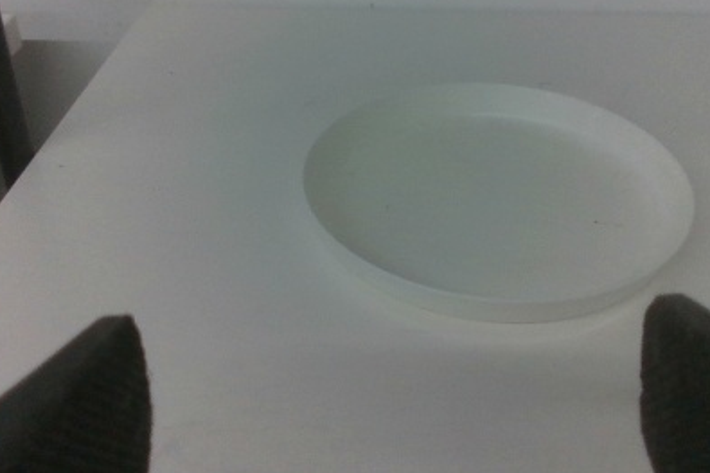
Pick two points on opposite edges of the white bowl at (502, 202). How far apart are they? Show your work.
True size ≈ 18.0 cm
Edges: (310, 203), (692, 203)
Apparent size = 692 - 310 = 382 px
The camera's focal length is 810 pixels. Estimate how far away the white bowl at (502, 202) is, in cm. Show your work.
Distance = focal length * true size / apparent size = 810 * 18.0 / 382 = 38.2 cm
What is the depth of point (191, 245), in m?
0.378
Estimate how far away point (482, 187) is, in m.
0.412
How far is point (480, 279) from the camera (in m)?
0.353
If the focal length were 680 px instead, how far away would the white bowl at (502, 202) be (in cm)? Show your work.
Distance = focal length * true size / apparent size = 680 * 18.0 / 382 = 32.0 cm
